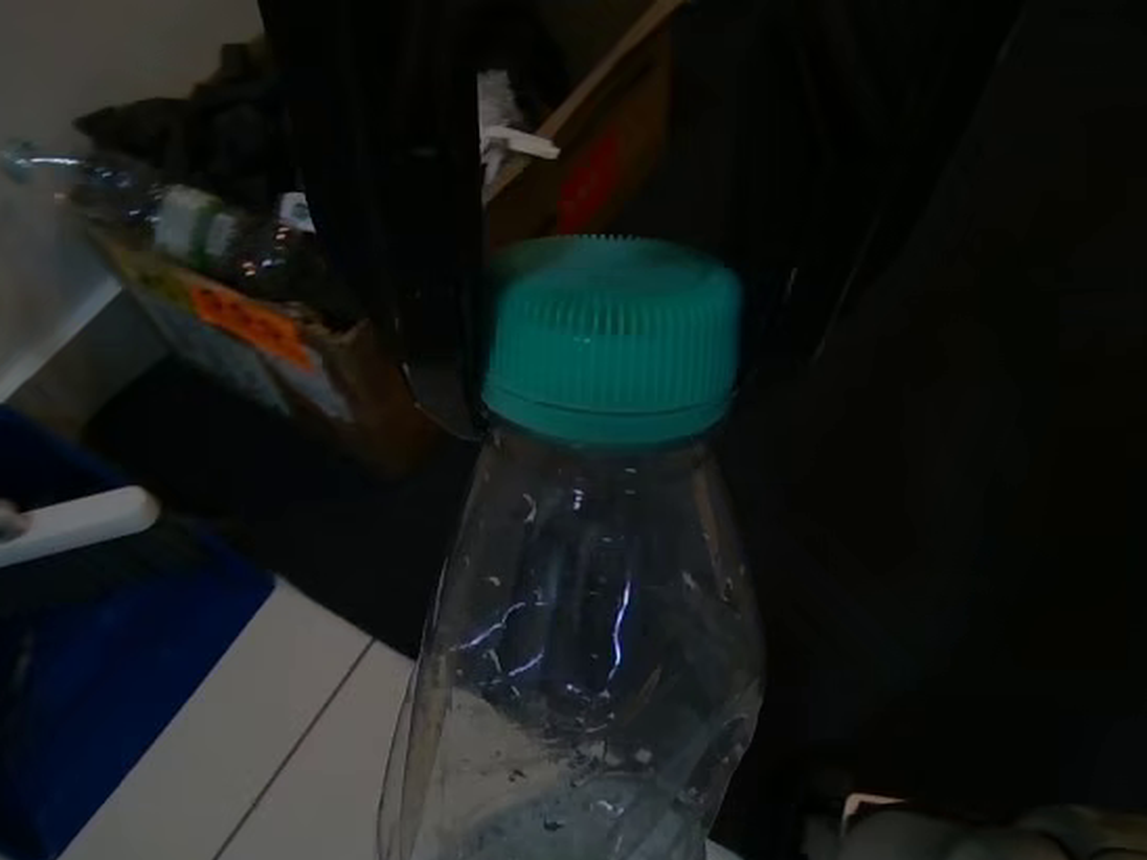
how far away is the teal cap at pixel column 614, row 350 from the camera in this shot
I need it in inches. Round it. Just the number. 3
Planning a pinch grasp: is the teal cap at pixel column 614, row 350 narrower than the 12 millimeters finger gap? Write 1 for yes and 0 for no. 0
